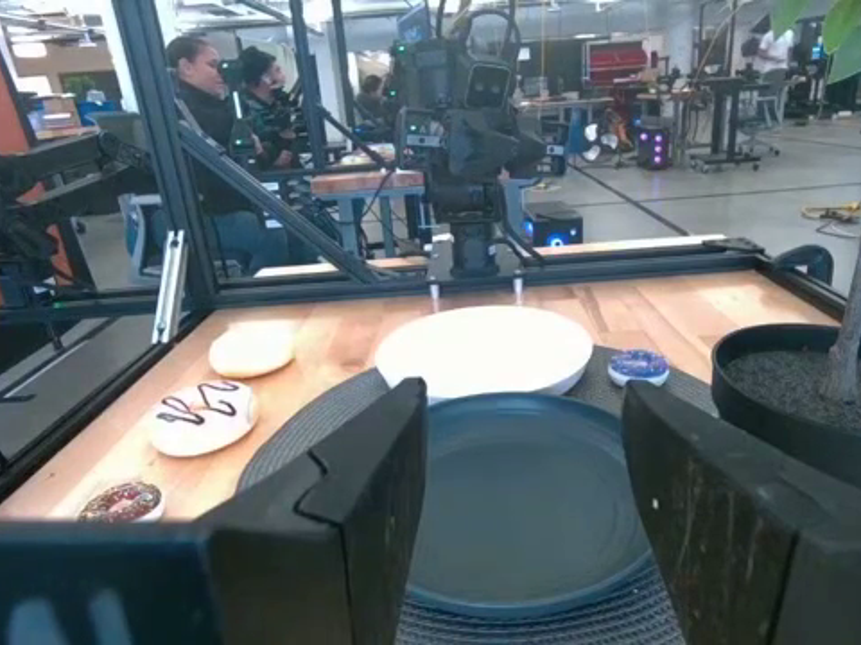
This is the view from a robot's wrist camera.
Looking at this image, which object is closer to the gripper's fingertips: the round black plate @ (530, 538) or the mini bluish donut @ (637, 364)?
the round black plate

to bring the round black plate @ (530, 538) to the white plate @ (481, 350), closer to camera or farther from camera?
farther

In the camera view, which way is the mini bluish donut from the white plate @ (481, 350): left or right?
right

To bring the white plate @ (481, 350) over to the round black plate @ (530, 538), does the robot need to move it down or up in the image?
down

